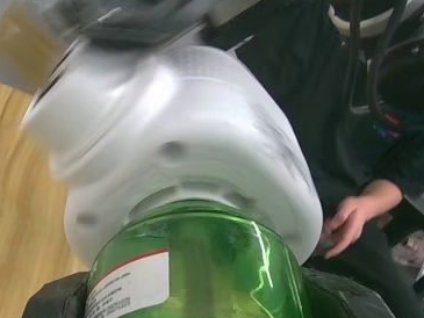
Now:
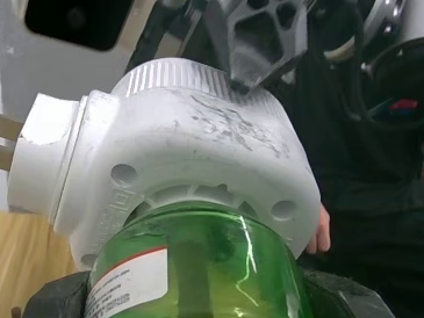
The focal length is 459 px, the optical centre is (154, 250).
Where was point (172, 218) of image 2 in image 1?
on the gripper
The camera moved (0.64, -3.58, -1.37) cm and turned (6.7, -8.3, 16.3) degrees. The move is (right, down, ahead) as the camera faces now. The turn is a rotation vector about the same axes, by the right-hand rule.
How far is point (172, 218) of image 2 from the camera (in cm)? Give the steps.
Match in image 1: it moves with the camera, so can't triangulate
Depth: about 8.2 cm
